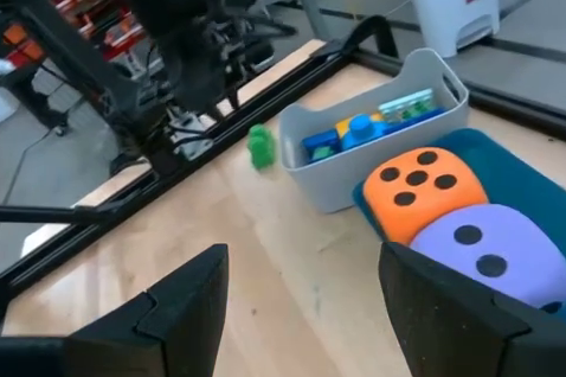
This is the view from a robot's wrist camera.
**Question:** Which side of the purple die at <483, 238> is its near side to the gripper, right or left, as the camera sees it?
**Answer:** left

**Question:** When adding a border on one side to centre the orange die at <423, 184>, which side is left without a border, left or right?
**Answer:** left

